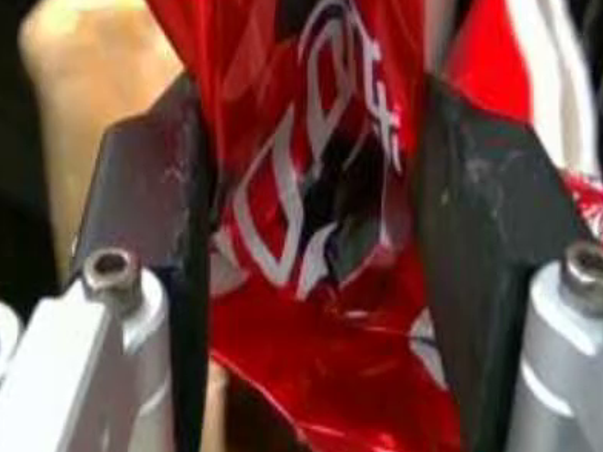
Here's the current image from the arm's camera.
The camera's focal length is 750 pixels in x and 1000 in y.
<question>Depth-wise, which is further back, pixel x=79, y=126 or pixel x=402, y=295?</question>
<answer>pixel x=79, y=126</answer>
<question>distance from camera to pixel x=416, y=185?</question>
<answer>about 11.9 centimetres</answer>
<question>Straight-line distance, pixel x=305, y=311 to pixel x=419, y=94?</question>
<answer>about 3.2 centimetres</answer>
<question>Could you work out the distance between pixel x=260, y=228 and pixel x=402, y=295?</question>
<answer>about 2.6 centimetres</answer>
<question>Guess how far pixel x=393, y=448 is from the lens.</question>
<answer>about 12.3 centimetres</answer>
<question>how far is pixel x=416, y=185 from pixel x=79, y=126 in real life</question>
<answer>about 11.6 centimetres</answer>
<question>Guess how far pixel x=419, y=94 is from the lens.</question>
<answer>about 11.4 centimetres</answer>
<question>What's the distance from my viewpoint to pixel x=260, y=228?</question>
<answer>about 11.9 centimetres</answer>
